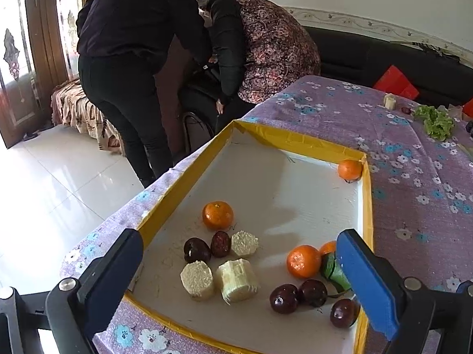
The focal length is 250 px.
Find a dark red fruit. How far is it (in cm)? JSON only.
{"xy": [220, 247], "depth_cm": 24.5}
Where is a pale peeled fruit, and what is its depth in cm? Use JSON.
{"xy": [236, 280], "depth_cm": 19.5}
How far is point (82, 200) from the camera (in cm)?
135.7
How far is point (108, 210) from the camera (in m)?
1.307
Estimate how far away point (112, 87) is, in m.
0.829
